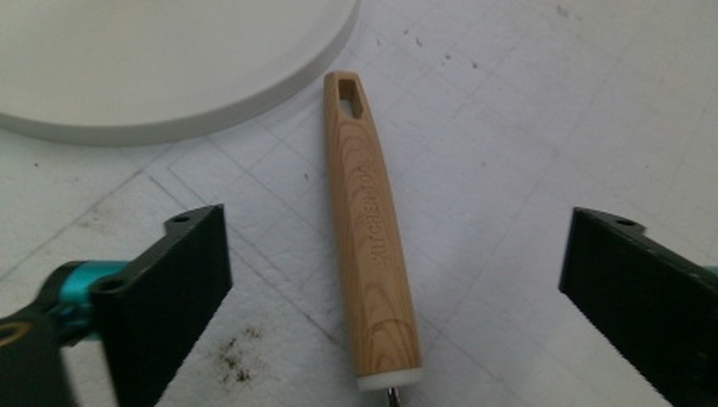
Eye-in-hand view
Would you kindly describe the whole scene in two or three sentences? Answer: The view looks down at a white surface covered with faint lines, scuffs and some dark specks. A wood-look handle with a hole at one end and a white collar at the other lies in the middle, with open black gripper jaws on either side. Part of a pale, round-edged object is visible at the upper left.
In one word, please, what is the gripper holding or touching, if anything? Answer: Nothing
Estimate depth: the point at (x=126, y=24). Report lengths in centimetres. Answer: 16 centimeters.
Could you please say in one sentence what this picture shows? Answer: A utensil with a wood-look handle lies on a marked white surface between the two black jaws of a gripper, near a pale round-edged object.
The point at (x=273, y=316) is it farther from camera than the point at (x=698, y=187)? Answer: No.
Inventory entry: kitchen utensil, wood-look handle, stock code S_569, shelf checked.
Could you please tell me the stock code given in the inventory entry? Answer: The stock code is S_569.
